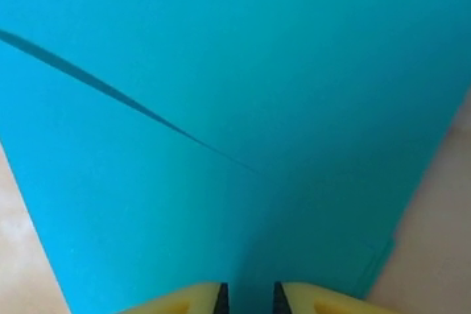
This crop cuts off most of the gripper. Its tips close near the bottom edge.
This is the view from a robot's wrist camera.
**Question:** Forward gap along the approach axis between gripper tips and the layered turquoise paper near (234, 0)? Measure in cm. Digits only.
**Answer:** 2

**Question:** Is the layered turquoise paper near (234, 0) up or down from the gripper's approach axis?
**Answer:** up

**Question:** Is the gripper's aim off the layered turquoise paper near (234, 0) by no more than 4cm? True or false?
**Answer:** false

